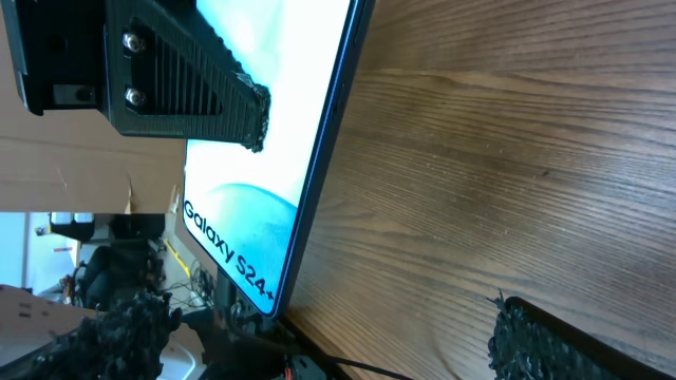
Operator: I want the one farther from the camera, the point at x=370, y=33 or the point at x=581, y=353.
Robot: point at x=370, y=33
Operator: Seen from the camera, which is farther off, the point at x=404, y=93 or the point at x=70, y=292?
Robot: point at x=70, y=292
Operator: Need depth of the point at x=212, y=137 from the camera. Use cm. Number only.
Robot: 12.1
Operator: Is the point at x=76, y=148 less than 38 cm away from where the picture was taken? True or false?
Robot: False.
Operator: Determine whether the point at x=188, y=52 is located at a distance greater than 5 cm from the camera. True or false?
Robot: True.
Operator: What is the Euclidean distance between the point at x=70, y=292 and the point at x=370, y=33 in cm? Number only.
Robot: 395.8
